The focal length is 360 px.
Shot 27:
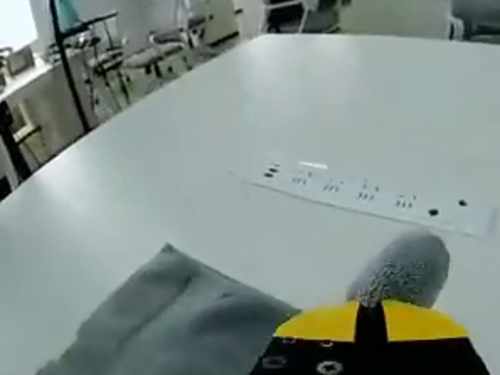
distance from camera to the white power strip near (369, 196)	14.2 inches
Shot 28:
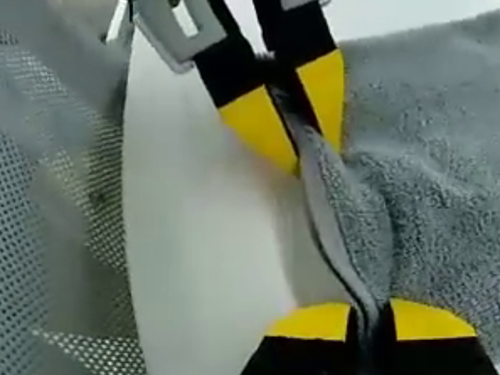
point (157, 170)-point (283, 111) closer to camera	Point (283, 111)
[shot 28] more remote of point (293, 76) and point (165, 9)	Point (293, 76)
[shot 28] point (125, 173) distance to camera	7.8 inches
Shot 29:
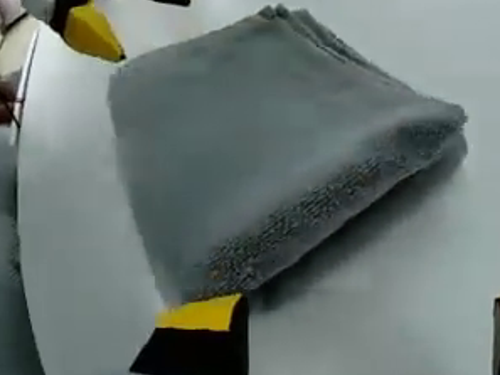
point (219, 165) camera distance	6.9 inches
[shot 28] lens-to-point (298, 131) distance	6.0 inches
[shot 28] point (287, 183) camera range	6.7 inches
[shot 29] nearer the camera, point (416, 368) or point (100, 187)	Point (416, 368)
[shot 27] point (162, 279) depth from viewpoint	13.5 inches
